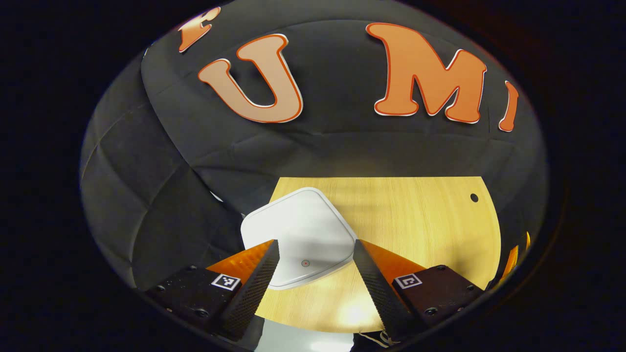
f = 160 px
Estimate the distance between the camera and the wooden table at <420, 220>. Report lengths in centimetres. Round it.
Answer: Somewhere near 51 centimeters.
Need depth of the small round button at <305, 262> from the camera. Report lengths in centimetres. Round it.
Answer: 23 centimeters from the camera.
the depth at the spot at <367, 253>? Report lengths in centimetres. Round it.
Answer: Around 12 centimeters.
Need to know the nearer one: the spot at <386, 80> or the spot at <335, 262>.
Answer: The closer one is the spot at <335, 262>.
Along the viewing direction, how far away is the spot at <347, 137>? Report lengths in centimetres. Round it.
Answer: 49 centimeters from the camera.
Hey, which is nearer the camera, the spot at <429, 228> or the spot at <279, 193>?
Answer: I'd say the spot at <429, 228>.
